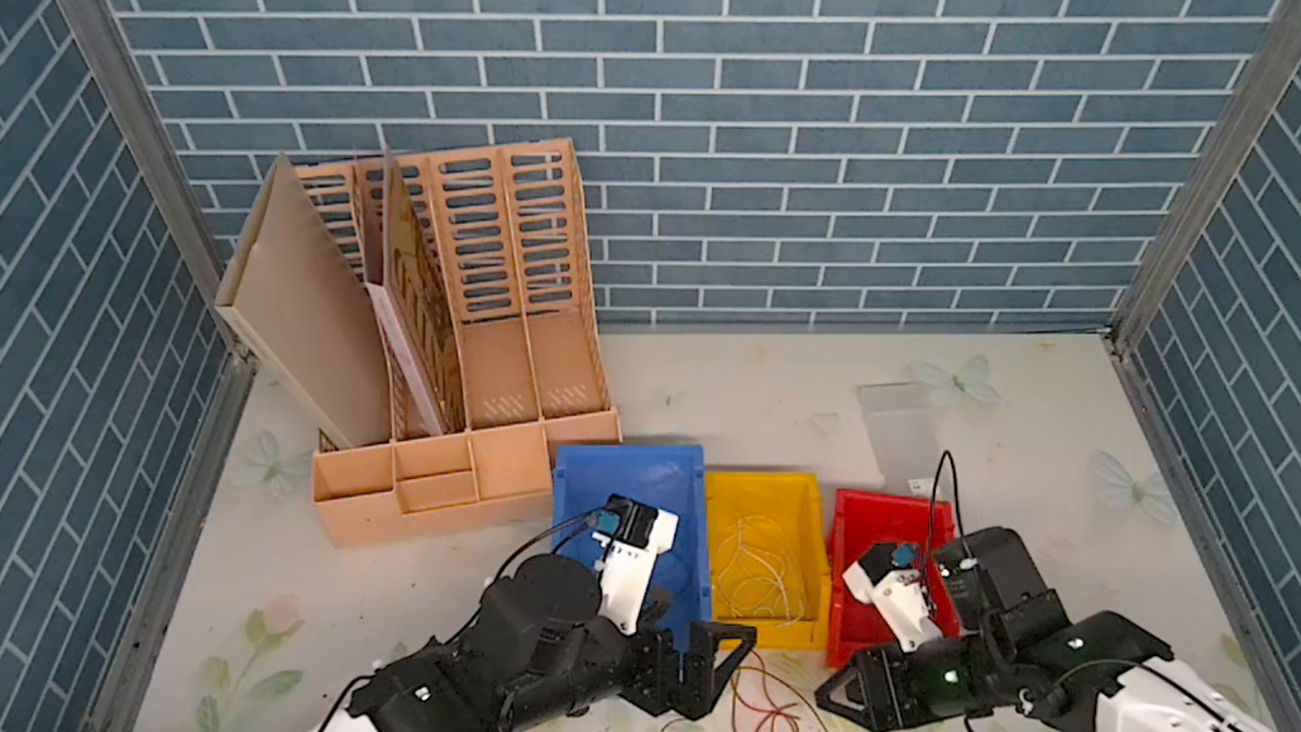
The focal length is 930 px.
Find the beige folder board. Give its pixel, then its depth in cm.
(291, 280), 99.0 cm
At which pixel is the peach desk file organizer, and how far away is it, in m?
(501, 240), 1.116 m
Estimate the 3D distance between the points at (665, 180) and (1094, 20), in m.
0.476
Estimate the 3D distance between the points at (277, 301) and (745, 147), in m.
0.541
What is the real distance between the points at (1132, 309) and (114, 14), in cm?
124.5
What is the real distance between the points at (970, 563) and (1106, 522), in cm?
48.1
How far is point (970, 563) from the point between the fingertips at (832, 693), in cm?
21.2
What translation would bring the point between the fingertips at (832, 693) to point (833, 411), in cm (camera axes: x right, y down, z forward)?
6.7, -24.8, 33.4
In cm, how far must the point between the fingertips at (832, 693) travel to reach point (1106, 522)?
44.8
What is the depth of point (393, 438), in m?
1.001
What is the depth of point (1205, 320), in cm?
111.6
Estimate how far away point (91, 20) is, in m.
0.911
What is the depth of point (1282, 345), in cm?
97.9
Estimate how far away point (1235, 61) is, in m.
0.990
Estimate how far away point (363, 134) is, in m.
1.049
